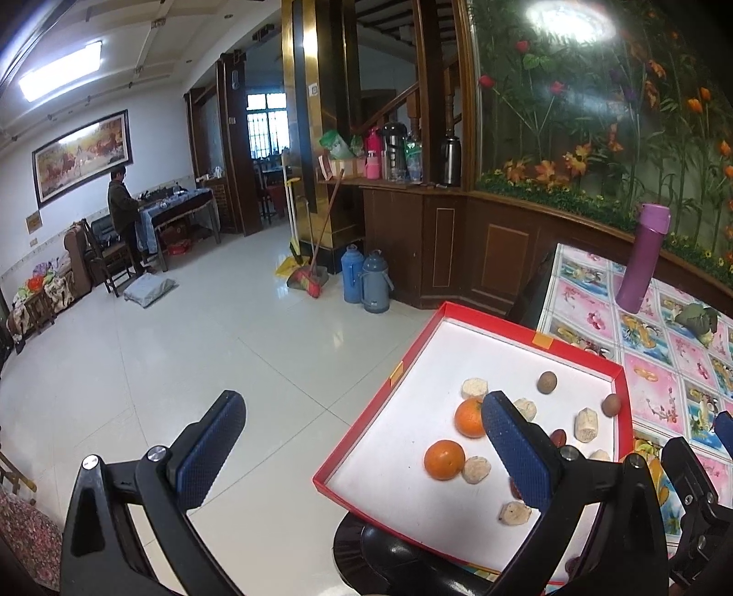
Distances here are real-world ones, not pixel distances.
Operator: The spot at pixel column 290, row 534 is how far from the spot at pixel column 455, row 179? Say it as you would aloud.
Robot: one thousand eight hundred fifty-three millimetres
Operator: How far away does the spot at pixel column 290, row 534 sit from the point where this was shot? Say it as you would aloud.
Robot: seven hundred thirteen millimetres
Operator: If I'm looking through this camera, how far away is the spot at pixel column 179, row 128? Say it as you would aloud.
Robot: three thousand one hundred eighty-three millimetres
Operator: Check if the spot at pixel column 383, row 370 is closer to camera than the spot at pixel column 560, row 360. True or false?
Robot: false
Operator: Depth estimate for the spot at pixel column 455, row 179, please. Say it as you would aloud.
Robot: one thousand four hundred forty-one millimetres
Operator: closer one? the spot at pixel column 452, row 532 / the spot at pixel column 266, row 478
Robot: the spot at pixel column 452, row 532
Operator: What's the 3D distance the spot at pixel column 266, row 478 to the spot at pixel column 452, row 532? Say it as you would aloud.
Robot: nine hundred eighty-nine millimetres
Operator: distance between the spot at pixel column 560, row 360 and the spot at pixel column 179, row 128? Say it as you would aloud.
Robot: five thousand three hundred thirty-one millimetres
